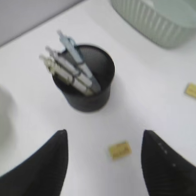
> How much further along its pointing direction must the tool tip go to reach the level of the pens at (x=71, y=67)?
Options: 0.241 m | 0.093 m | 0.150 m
0.150 m
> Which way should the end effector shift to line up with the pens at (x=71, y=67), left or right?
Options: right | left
left
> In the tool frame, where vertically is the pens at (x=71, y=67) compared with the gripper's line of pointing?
up: 0.011 m
